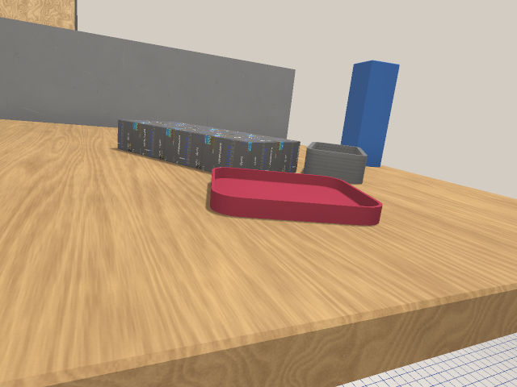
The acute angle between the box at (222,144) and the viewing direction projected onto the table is 56°.
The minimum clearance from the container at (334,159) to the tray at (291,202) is 5 cm.
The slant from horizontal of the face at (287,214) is 90°.
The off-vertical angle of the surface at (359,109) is 1°.
